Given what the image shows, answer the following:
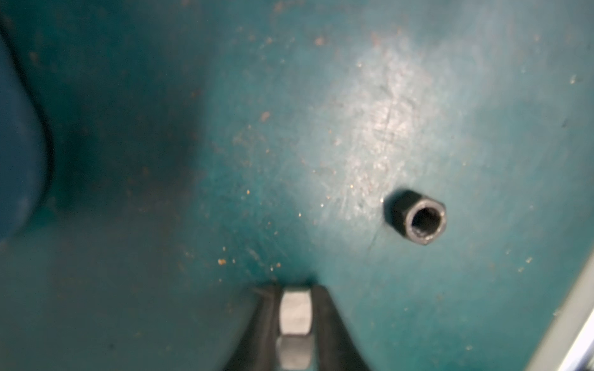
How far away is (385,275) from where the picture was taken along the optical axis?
99 millimetres

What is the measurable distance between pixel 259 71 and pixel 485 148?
0.318ft

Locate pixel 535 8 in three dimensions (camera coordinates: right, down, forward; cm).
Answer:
(9.0, -6.3, 7.8)

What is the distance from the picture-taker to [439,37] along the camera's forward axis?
0.255 feet

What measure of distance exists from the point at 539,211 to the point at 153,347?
7.27 inches

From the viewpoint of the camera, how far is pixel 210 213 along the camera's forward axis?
8.6cm

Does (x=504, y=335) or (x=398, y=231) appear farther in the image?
(x=504, y=335)

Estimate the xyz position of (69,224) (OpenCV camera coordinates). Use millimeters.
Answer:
(-89, 14, 83)

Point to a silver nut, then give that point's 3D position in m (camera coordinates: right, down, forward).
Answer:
(294, 314), at (-0.001, 0.048, 0.085)

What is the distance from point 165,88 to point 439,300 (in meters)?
0.147

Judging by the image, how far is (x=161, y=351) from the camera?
0.323 feet

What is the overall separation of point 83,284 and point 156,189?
5.0 centimetres

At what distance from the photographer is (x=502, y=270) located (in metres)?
0.104

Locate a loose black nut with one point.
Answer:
(418, 217)

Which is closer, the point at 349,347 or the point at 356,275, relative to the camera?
the point at 349,347

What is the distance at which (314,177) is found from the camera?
0.283 ft

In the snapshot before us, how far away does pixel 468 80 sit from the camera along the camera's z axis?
82 mm

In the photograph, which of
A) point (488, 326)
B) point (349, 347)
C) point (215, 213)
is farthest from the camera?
point (488, 326)

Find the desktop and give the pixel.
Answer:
(357,109)

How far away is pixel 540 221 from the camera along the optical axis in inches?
3.91
